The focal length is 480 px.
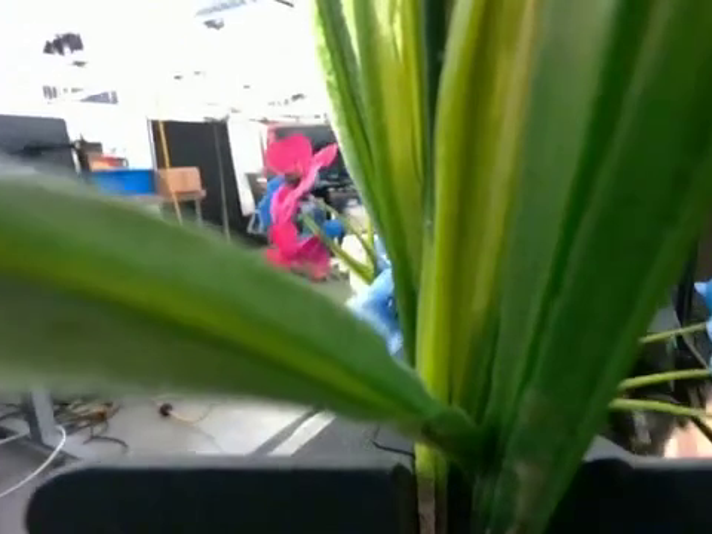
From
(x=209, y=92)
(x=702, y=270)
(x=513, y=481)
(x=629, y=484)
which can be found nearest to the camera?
(x=629, y=484)

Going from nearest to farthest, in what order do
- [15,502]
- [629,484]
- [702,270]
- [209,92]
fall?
[629,484] → [702,270] → [15,502] → [209,92]

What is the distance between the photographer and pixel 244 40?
474.9 cm

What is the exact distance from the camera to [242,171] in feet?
16.394

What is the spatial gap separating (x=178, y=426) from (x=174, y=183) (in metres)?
2.123

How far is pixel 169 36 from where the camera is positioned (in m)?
4.596

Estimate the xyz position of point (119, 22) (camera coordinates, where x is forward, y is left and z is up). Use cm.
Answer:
(444.6, 211.2, 218.6)

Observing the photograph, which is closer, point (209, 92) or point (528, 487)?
point (528, 487)

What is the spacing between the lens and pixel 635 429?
322mm

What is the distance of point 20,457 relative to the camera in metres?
2.120

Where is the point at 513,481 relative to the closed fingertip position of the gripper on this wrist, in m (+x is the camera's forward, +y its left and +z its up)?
(-0.052, -0.001, -0.006)

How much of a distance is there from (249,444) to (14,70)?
4.017 m

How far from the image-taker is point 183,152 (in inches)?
174.95

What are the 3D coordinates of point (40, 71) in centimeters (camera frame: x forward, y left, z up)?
(431.0, 270.3, 167.7)

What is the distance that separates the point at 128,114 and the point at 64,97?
514 millimetres

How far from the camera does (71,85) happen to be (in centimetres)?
442.5

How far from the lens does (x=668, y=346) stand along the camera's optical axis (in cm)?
33.1

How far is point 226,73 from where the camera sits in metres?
4.778

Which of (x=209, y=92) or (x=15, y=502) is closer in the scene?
(x=15, y=502)

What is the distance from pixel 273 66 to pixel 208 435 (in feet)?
12.582

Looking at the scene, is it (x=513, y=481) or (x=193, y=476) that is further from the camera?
(x=513, y=481)

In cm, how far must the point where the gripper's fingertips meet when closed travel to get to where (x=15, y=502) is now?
230.8

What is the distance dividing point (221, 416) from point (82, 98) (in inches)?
140.96

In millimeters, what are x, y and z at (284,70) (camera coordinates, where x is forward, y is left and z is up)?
(4879, 712, 1967)

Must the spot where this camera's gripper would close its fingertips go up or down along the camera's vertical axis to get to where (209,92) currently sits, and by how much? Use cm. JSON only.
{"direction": "up", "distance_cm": 171.3}

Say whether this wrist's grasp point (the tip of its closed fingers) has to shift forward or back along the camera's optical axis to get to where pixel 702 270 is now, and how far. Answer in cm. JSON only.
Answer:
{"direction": "forward", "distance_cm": 42.4}

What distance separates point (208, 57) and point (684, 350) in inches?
200.93
